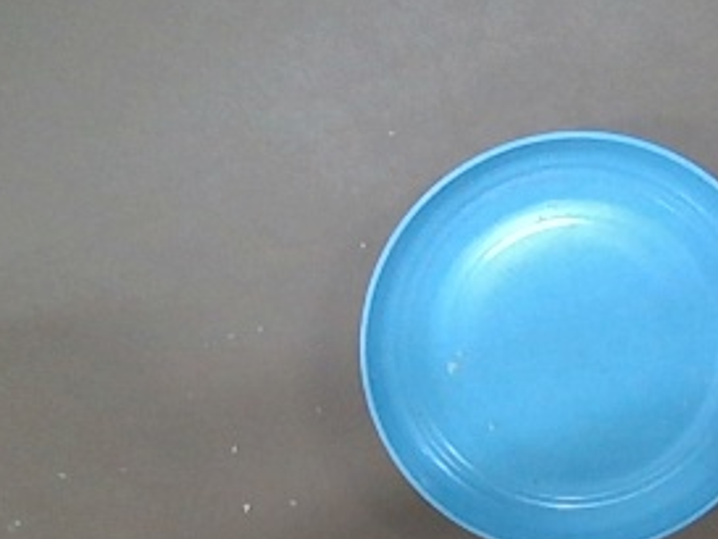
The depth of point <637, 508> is 0.468 m.
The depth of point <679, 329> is 0.463 m.
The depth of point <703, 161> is 0.465 m.
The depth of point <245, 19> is 0.487 m.
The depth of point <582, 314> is 0.470 m.
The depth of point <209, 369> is 0.504 m.
